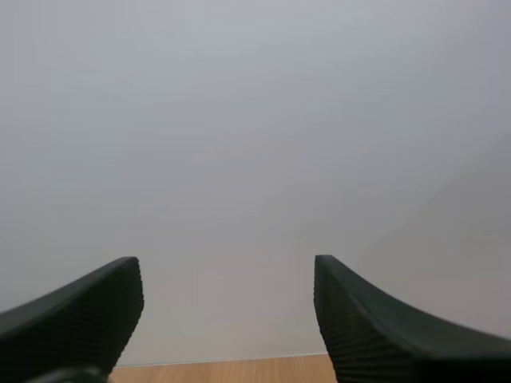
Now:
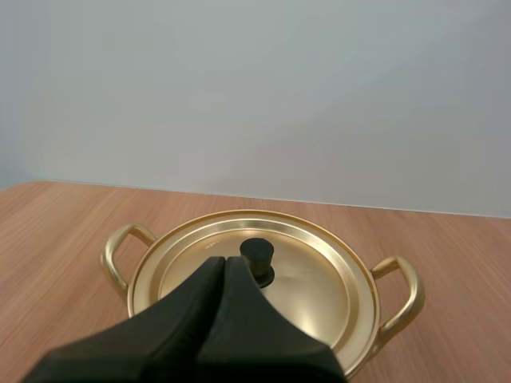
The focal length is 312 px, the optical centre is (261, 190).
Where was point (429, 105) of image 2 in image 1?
[433, 251]
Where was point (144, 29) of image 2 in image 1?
[178, 237]
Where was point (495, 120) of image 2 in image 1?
[499, 252]
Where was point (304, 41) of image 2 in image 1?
[309, 224]
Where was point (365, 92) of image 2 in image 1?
[371, 252]
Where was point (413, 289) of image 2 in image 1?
out of view
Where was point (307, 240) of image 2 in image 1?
out of view
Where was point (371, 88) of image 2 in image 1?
[376, 248]
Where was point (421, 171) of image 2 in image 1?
[446, 306]
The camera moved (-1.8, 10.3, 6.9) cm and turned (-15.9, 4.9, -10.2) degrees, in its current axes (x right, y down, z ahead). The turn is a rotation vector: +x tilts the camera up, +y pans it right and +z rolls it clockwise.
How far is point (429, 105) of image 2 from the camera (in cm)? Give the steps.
In image 1: (433, 251)
Lens distortion: small
Without the rotation = (433, 251) rotated by (15.9, -4.9, 10.2) degrees = (391, 189)
Disparity in y = 189 - 105 = 84 px
Pixels from centre = 189 - 190 = -1 px
Depth = (focal length * move down - pixels from centre * move ahead) / disparity = (312 * 10.3 - (-1) * 6.9) / 84 = (3213.6 - (-6.9)) / 84 = 3220.5 / 84 = 38.3 cm
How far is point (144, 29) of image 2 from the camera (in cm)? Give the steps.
In image 1: (178, 237)
Lens distortion: small
Without the rotation = (178, 237) rotated by (15.9, -4.9, 10.2) degrees = (149, 132)
Disparity in y = 132 - 29 = 103 px
Pixels from centre = 132 - 190 = -58 px
Depth = (focal length * move down - pixels from centre * move ahead) / disparity = (312 * 10.3 - (-58) * 6.9) / 103 = (3213.6 - (-400.2)) / 103 = 3613.8 / 103 = 35.1 cm
